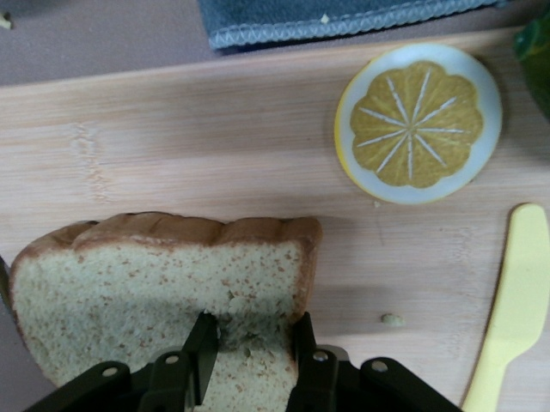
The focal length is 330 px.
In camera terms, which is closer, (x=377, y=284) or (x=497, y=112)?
(x=497, y=112)

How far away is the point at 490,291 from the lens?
148 millimetres

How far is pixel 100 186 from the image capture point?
0.151 metres

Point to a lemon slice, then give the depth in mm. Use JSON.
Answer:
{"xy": [417, 123], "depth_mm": 121}

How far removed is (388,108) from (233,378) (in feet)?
0.436

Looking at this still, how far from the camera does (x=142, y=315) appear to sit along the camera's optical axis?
147 millimetres

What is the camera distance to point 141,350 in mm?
153

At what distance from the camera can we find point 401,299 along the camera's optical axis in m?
0.155

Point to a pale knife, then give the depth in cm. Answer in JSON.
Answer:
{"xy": [508, 317], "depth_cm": 15.0}

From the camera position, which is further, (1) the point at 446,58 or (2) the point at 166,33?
(2) the point at 166,33

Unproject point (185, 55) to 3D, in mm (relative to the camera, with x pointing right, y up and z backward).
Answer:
(-37, 62, -134)

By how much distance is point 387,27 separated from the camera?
12.0 centimetres

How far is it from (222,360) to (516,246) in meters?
0.136

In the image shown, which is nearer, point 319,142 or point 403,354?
point 319,142

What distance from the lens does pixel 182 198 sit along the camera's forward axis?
14.8cm

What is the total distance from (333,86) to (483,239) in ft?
0.292

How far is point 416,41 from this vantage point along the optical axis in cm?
11.5

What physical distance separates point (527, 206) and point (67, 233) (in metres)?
0.198

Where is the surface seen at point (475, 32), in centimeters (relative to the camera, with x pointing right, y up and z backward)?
(7.1, 6.3, -11.8)
